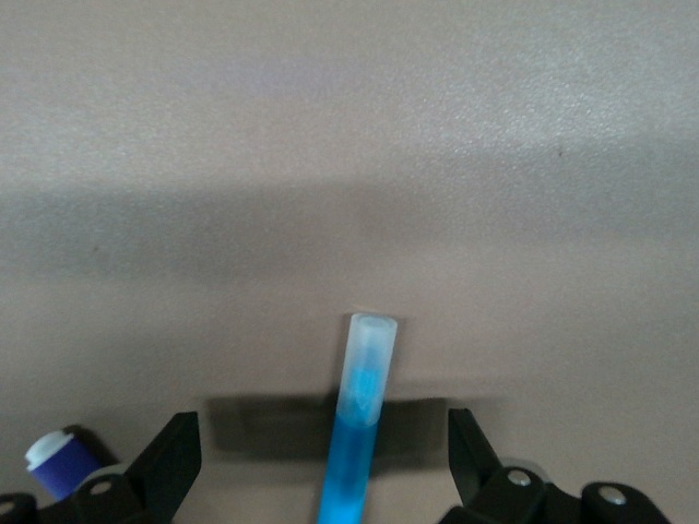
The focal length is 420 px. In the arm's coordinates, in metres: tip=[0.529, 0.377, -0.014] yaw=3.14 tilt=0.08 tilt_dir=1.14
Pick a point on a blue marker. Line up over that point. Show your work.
Blue marker: at (356, 436)
Spot straight below the gripper: (324, 417)
Offset right in the picture ≈ 0.013 m
Offset up in the picture ≈ 0.006 m (measured in the arm's xy plane; from this camera angle, the point appears below the landing spot)
Picture right, in the arm's axes = (cos(yaw), sin(yaw)) = (cos(3.14), sin(3.14)) = (-1.000, 0.002)
Picture up, in the arm's axes = (-sin(yaw), cos(yaw)) = (-0.002, -1.000)
Move = offset right × picture right + offset up × picture up = 0.013 × (-1.000, 0.002) + 0.006 × (-0.002, -1.000) = (-0.013, -0.006) m
Target = tip + move = (0.529, 0.377) + (-0.013, -0.006) = (0.516, 0.371) m
Distance to move = √((-0.013)² + (-0.006)²) = 0.014 m
Already lined up (within 0.02 m)? 0.014 < 0.02, so yes
